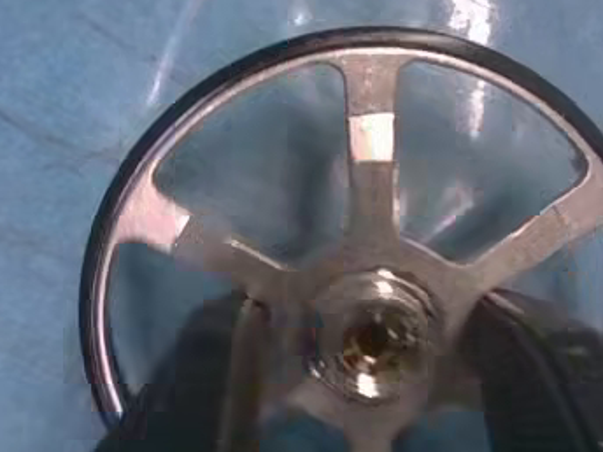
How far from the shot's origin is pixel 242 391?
74mm

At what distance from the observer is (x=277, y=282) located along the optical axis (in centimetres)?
10.1

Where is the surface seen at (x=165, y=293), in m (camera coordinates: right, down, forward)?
(-0.024, 0.012, 0.124)

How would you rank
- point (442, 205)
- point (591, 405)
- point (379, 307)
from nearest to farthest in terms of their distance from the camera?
point (591, 405), point (379, 307), point (442, 205)

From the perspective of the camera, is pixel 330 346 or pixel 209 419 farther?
pixel 330 346

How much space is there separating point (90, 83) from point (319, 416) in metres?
0.078

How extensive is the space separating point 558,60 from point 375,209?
0.062 meters

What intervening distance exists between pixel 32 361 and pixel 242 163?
0.055m

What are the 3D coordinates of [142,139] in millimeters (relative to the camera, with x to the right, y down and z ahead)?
(-26, -14, 114)

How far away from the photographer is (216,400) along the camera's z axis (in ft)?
0.234

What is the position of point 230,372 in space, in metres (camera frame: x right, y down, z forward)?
(-0.008, 0.016, 0.075)

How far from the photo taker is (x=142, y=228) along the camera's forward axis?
0.111 m

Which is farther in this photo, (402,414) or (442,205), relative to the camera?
(442,205)

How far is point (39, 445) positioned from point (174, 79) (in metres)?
0.075

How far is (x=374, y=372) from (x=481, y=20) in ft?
0.244

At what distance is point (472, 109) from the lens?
13.1 centimetres

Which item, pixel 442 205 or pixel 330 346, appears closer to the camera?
pixel 330 346

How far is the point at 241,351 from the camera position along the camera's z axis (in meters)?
0.079

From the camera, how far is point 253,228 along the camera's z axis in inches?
4.85

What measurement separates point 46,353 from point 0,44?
0.061m

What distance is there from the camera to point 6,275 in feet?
0.426

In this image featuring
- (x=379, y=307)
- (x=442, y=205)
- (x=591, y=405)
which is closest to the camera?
(x=591, y=405)

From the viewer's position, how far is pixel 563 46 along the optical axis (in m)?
0.137
